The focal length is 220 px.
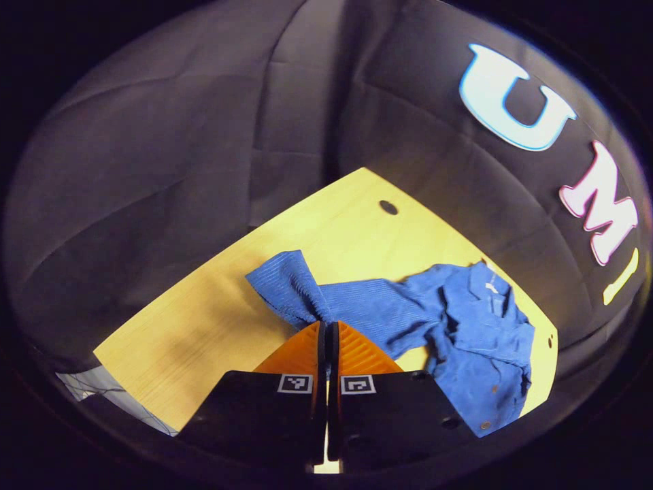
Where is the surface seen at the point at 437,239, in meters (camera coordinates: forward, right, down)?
(0.490, 0.274, -0.018)

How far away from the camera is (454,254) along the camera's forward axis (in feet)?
1.569

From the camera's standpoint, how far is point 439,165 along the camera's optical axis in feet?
1.588

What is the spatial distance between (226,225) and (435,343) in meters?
0.721

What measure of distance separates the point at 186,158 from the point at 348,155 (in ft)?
1.523

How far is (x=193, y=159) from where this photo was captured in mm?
456

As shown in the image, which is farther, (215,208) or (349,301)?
(215,208)

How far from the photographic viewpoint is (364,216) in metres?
0.449

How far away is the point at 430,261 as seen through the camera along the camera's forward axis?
0.419 m

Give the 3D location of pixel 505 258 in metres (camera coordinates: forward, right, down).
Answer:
(0.545, 0.595, 0.045)

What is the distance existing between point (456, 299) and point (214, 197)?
69.7 centimetres

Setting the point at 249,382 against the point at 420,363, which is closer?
the point at 249,382

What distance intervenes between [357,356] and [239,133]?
662 mm

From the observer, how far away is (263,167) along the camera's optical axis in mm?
660

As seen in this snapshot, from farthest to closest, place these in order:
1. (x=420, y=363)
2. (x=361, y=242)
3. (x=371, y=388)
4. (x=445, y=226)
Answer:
1. (x=445, y=226)
2. (x=361, y=242)
3. (x=420, y=363)
4. (x=371, y=388)

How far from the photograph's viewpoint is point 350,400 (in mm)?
57

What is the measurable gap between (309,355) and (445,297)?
0.320 meters

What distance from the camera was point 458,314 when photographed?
306mm

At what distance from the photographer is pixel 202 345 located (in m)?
0.194

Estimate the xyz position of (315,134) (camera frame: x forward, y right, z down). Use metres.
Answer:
(0.600, -0.033, -0.393)

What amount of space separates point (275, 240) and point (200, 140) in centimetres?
40.6

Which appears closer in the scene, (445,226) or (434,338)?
(434,338)

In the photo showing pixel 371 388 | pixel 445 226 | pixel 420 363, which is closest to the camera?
pixel 371 388
